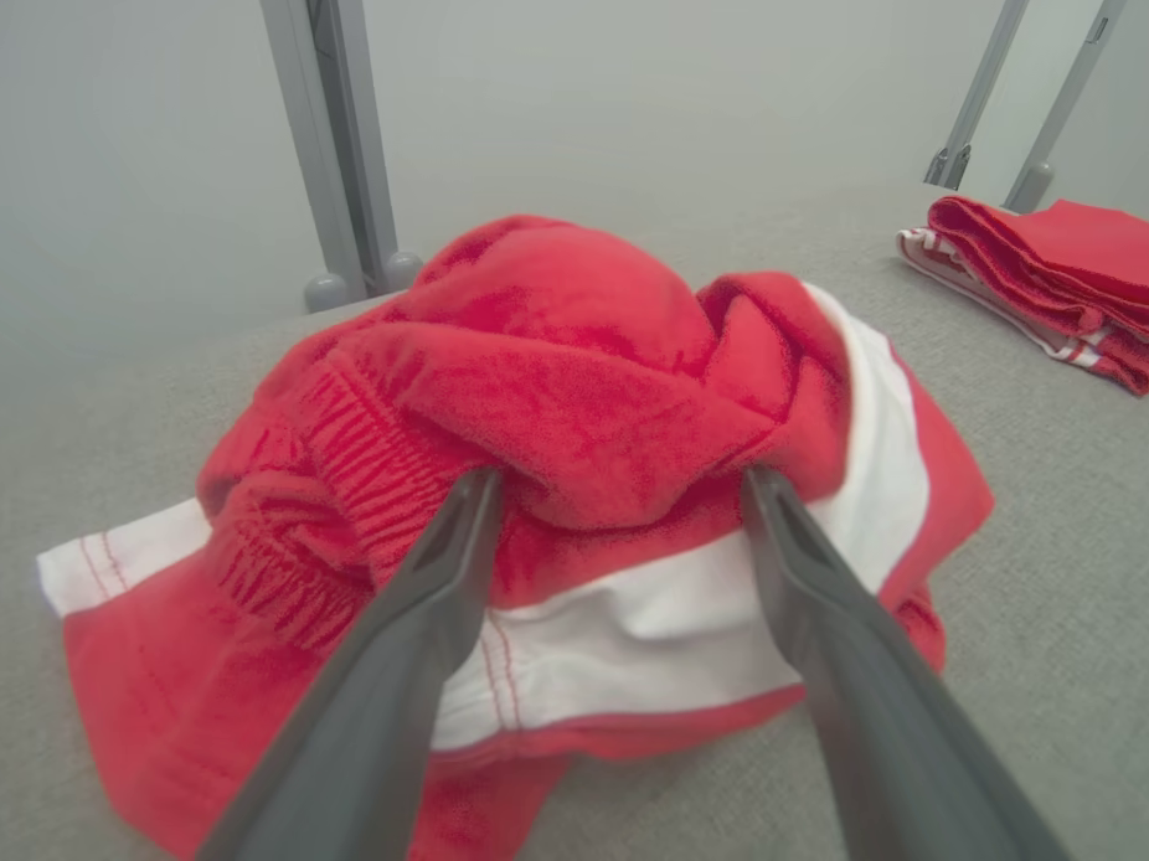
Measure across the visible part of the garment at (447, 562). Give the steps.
Physical span: about 19.0 cm
Opposite edges: (86, 724), (897, 362)
Apparent span = sqrt((897 - 86)^2 + (724 - 362)^2) = 888 px
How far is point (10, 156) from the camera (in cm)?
36.9
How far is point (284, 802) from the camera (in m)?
0.053
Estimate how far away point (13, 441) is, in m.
0.193
